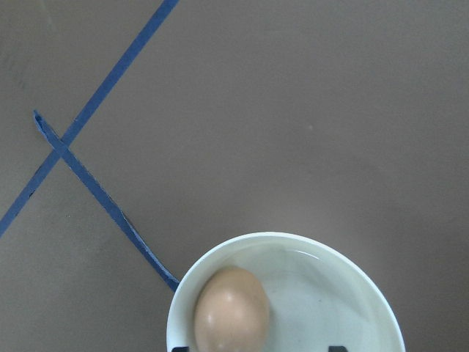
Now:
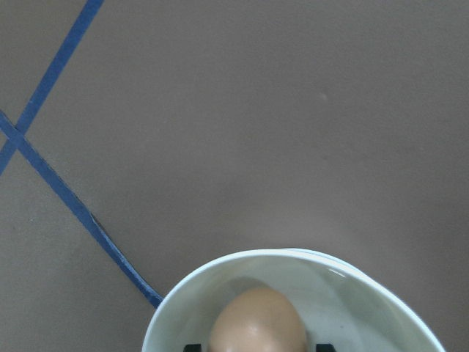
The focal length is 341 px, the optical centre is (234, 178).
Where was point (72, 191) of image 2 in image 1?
[107, 193]
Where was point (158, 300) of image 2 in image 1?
[175, 282]
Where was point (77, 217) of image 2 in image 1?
[109, 214]
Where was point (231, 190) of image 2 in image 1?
[238, 194]
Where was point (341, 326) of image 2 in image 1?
[319, 300]
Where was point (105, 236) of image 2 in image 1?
[133, 230]
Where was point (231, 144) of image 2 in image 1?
[240, 160]
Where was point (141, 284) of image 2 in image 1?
[161, 269]
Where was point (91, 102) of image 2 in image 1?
[128, 123]
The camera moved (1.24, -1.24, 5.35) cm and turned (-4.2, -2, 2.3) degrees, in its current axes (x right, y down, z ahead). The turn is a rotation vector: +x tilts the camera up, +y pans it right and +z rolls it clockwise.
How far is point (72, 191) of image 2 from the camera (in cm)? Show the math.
In image 1: (107, 193)
Lens distortion: small
With the camera's turn undone = (107, 193) rotated by (4.2, 2, -2.3) degrees = (121, 173)
Disparity in x = 121 − 72 = 49 px
Pixels from centre = 121 − 234 = -113 px
Depth = (focal length × move right − pixels from centre × move ahead) / disparity = (341 × 1.24 − (-113) × 5.35) / 49 = (422.84 − (-604.55)) / 49 = 1027.39 / 49 = 21.0 cm
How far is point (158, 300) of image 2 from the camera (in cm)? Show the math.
In image 1: (175, 282)
Lens distortion: small
With the camera's turn undone = (175, 282) rotated by (4.2, 2, -2.3) degrees = (192, 257)
Disparity in y = 257 − 300 = -43 px
Pixels from centre = 257 − 178 = 79 px
Depth = (focal length × move down − pixels from centre × move ahead) / disparity = (341 × (-1.24) − 79 × 5.35) / (-43) = (-422.84 − 422.65) / (-43) = -845.49 / (-43) = 19.7 cm
